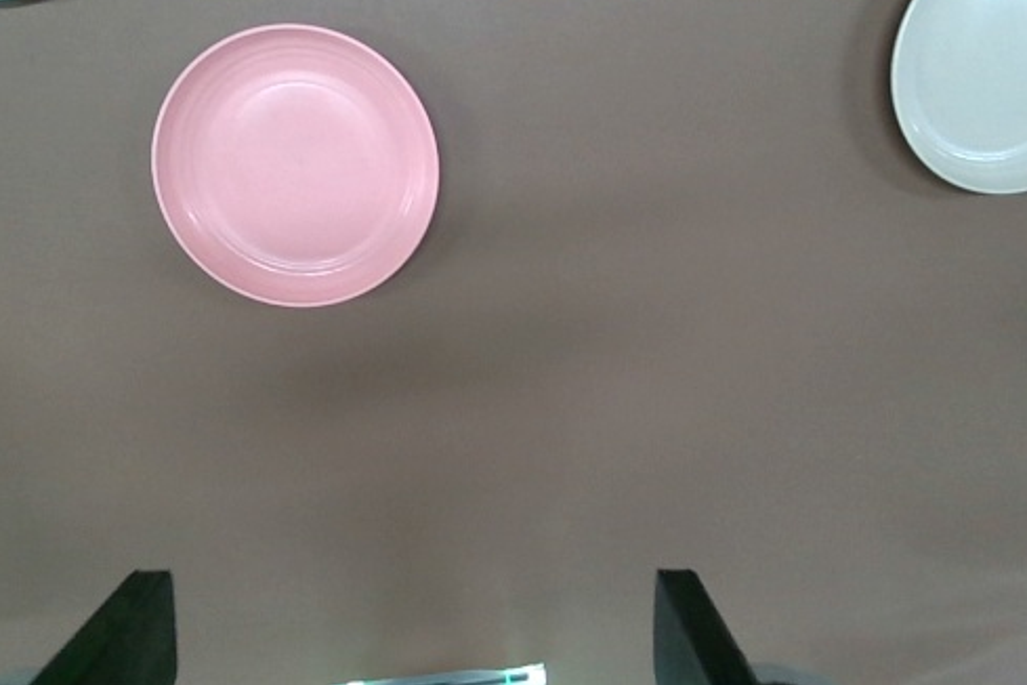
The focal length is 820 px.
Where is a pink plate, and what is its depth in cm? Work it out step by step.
Pixel: (297, 156)
Edge pixels: (154, 165), (437, 165)
Apparent size = 437 − 154 = 283 px
True size ≈ 19.7 cm
Depth = focal length × true size / apparent size = 820 × 19.7 / 283 = 57.1 cm
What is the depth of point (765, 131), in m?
0.603
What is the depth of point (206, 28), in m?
0.561
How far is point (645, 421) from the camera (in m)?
0.665
